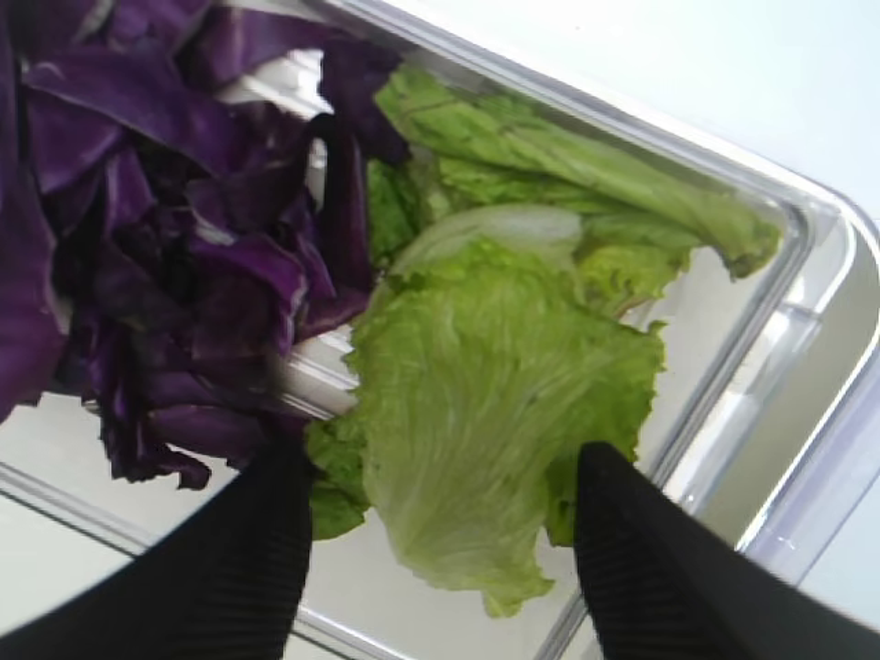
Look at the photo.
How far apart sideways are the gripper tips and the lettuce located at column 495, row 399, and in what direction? Right: 1.1 centimetres
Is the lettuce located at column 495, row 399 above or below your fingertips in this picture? Above
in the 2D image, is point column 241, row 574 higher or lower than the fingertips Lower
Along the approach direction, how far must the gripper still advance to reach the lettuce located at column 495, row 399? 2.7 centimetres
